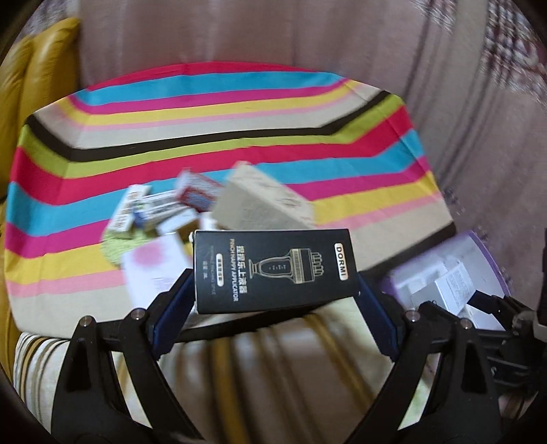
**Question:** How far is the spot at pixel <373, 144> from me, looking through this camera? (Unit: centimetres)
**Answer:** about 46.4 centimetres

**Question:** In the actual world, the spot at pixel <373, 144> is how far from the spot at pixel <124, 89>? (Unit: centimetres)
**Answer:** about 67.4 centimetres

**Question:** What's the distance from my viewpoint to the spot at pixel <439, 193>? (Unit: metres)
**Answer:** about 0.382 metres

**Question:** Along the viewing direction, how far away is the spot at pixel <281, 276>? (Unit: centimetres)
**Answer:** about 9.7 centimetres

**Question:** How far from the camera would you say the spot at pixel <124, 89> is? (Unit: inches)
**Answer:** about 15.0 inches

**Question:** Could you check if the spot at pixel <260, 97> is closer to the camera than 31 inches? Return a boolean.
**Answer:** true

